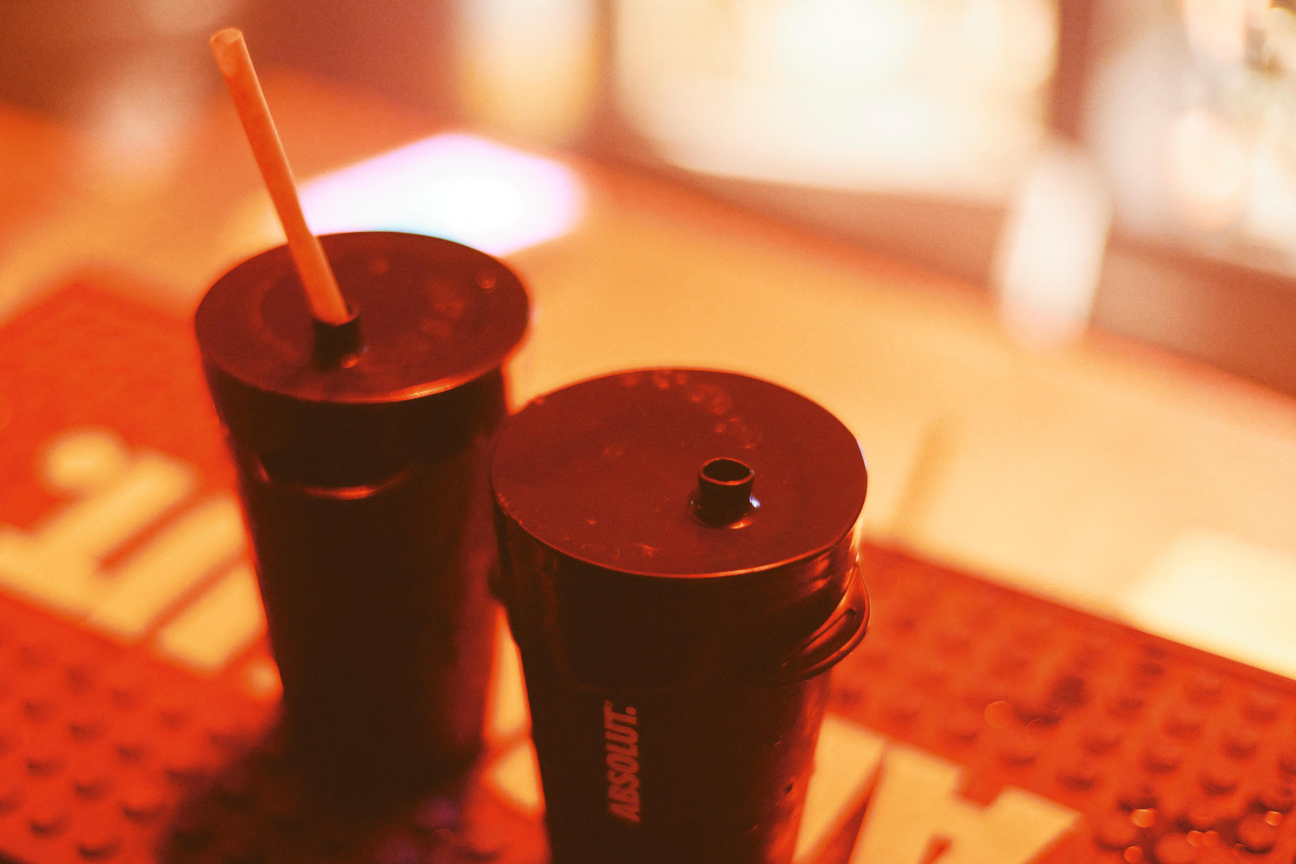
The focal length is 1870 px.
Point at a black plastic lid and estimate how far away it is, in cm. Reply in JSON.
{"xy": [668, 465], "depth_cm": 48.3}
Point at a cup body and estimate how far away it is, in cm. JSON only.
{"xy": [670, 669], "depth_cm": 46.3}
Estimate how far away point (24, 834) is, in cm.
58.6
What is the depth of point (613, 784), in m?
0.499
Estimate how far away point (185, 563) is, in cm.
71.7
